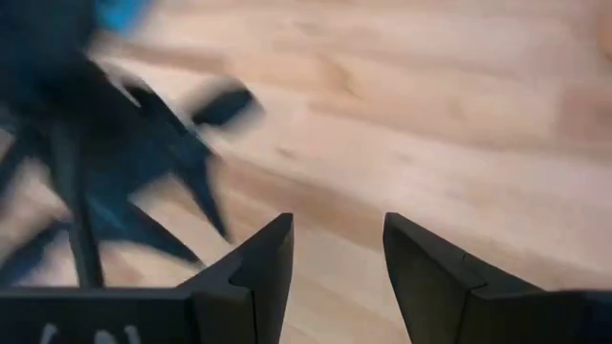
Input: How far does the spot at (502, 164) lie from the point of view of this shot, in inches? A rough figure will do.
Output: It's roughly 10 inches from the lens.
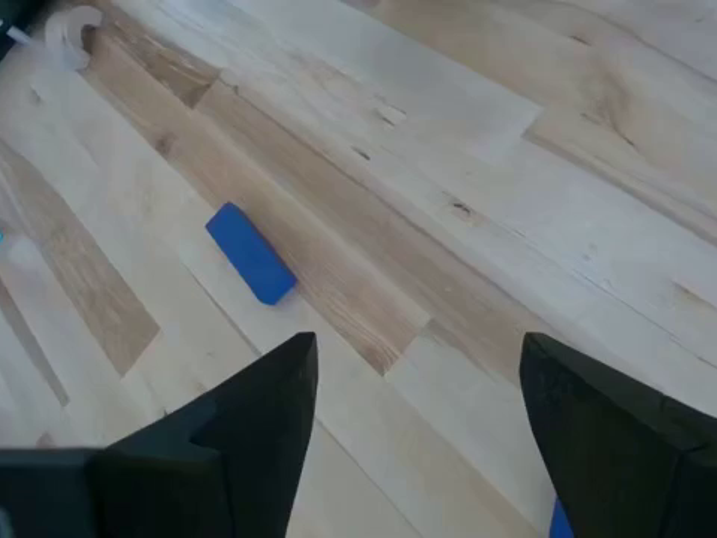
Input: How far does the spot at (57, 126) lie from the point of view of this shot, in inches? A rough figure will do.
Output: It's roughly 18 inches from the lens.
